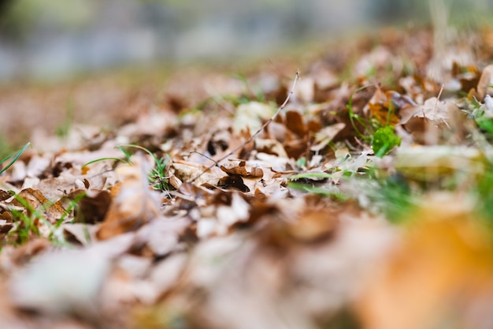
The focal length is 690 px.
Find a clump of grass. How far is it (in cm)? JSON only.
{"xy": [155, 171], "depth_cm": 76.3}
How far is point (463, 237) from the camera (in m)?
0.462
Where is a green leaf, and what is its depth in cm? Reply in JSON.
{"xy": [384, 140], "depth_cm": 71.3}
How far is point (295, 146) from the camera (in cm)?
85.4
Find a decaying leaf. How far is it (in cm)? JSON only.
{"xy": [130, 202], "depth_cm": 62.6}
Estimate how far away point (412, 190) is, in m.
0.602
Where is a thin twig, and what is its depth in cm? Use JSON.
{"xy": [257, 132], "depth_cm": 73.7}
